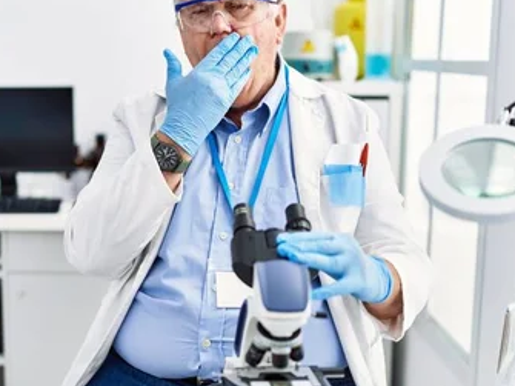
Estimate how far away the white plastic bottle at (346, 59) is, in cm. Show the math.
Opposite edges: (344, 35), (348, 82)
Real size ≈ 17.4 cm
Size in the image = √((348 - 344)² + (82 - 35)²) = 47 px
Focal length ≈ 820 px
Distance = focal length · real size / size in the image = 820 · 17.4 / 47 = 303.6 cm
